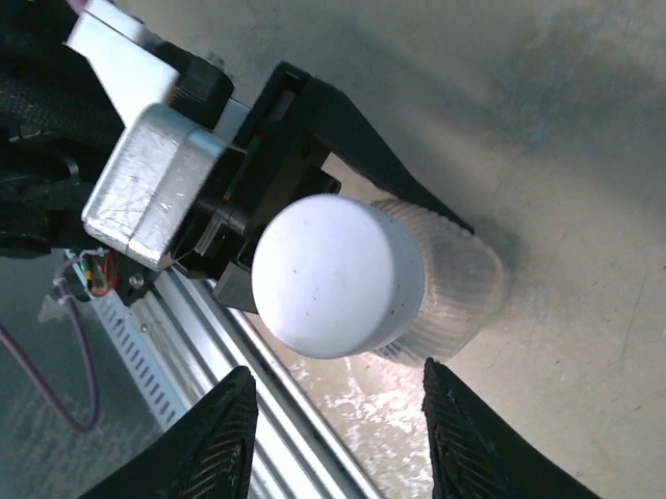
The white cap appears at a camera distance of 9.6 cm.
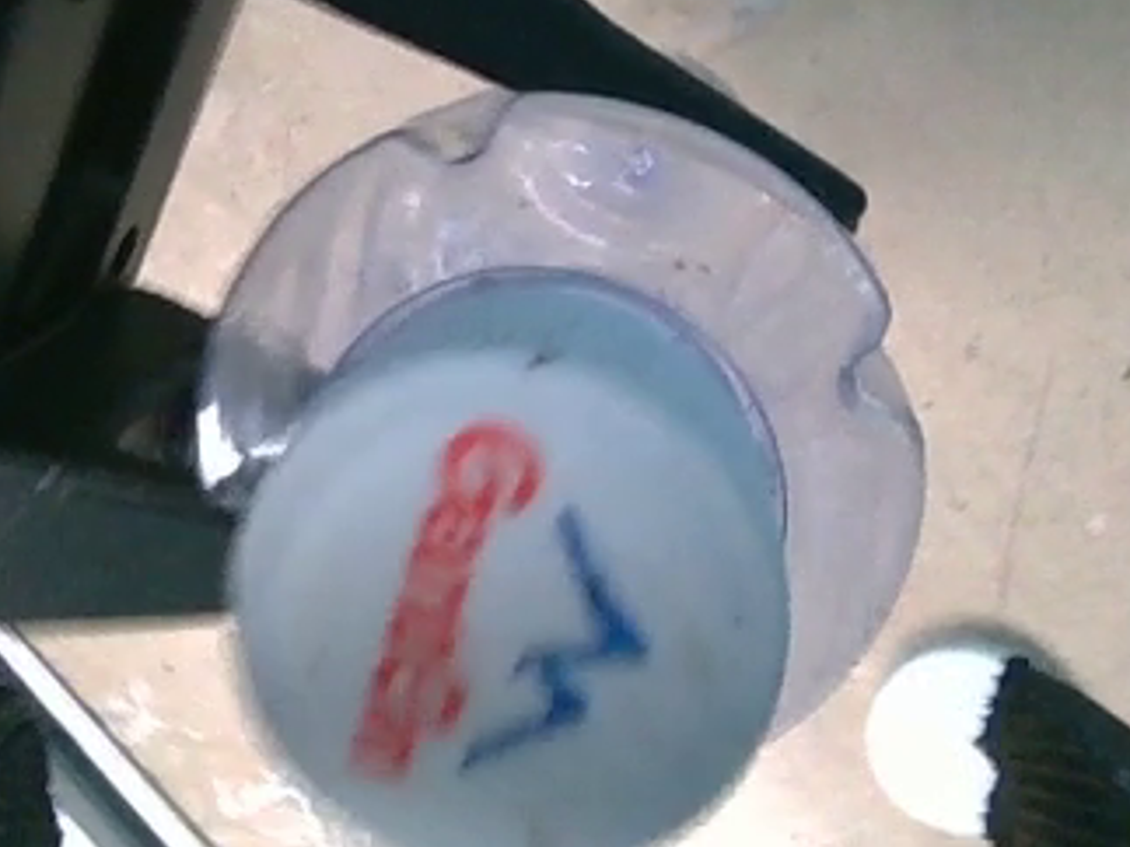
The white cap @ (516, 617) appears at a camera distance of 7.4 cm.
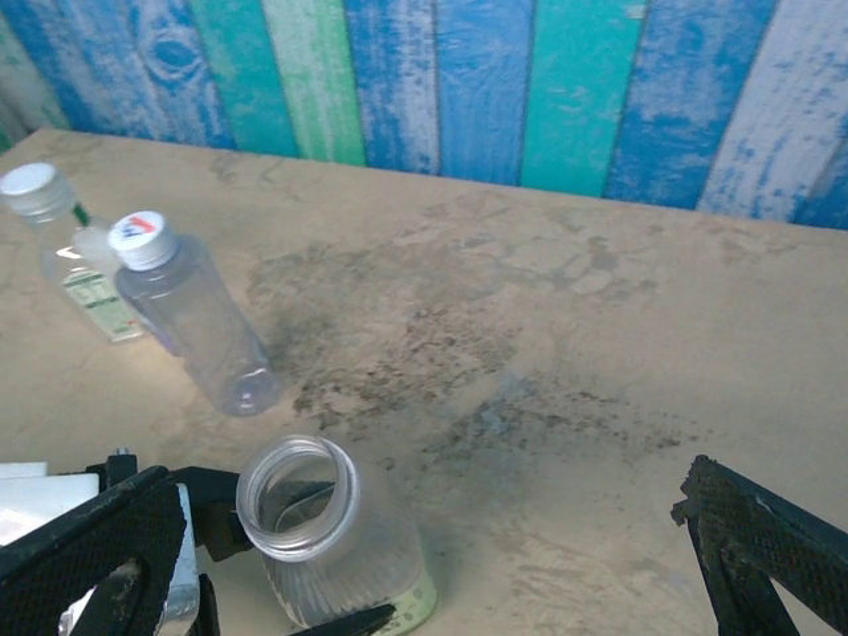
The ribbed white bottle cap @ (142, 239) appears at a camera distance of 28.3 cm.
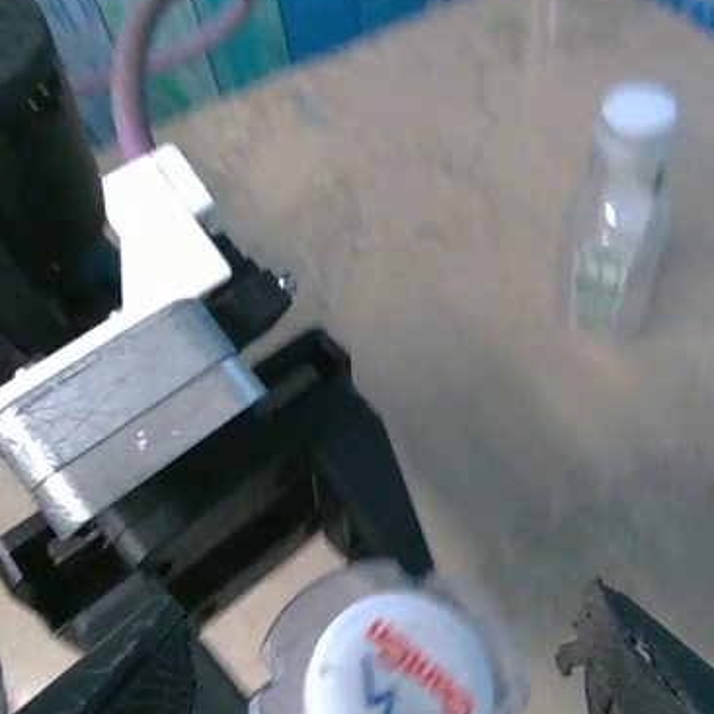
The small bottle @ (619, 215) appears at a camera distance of 42.0 cm.
